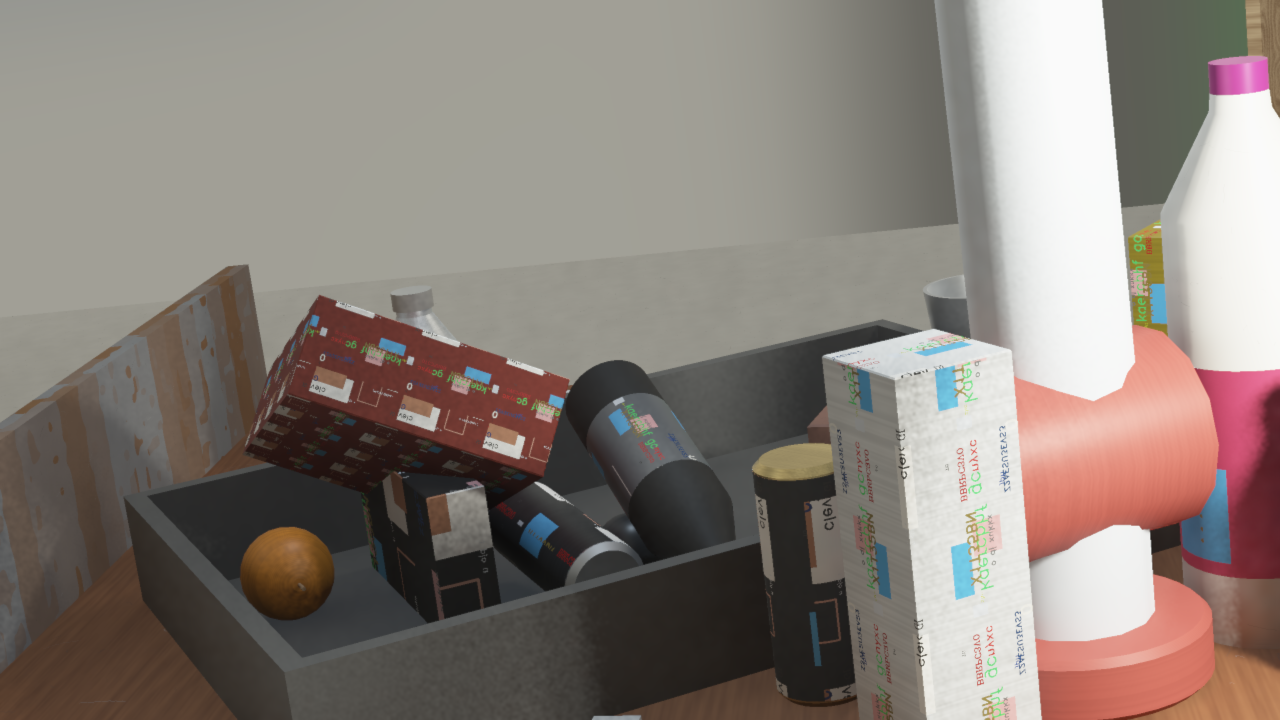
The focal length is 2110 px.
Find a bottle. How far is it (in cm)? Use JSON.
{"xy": [649, 461], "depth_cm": 129.3}
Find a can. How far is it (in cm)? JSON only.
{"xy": [804, 575], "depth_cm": 110.7}
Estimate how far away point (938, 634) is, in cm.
100.0
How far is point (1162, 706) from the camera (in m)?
1.07
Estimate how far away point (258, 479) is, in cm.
144.7
